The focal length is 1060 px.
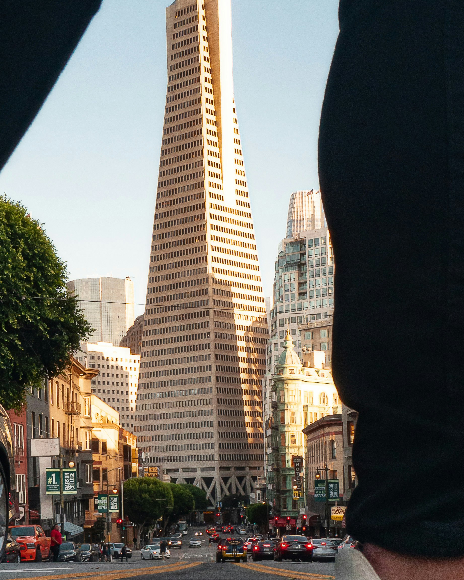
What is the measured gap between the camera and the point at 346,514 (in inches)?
53.6

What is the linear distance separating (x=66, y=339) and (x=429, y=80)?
2426 centimetres

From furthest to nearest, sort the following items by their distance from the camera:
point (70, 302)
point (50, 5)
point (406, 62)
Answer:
1. point (70, 302)
2. point (406, 62)
3. point (50, 5)

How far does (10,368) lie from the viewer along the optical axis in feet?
78.1

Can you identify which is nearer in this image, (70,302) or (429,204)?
(429,204)

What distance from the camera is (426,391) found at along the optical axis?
126cm

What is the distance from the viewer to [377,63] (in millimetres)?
1327

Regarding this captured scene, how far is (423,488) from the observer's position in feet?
4.10

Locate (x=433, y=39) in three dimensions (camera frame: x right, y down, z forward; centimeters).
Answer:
(24, -30, 131)

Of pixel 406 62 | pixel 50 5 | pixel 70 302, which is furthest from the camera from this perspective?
pixel 70 302

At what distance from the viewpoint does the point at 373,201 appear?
1.30 m

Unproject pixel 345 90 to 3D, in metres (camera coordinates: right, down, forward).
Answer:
(0.14, -0.25, 1.35)

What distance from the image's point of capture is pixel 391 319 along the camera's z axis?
1.27 m

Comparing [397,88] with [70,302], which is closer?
[397,88]

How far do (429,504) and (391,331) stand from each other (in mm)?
209

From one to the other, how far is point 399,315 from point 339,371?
14 centimetres

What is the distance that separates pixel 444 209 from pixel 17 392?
24.3 meters

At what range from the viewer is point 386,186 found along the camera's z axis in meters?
1.29

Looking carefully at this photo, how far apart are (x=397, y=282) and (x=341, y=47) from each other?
0.32m

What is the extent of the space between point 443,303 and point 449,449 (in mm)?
171

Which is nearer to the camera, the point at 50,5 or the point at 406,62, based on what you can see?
the point at 50,5

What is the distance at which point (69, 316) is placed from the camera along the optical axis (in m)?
25.5

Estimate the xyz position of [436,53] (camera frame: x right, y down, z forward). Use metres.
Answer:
(0.24, -0.28, 1.31)
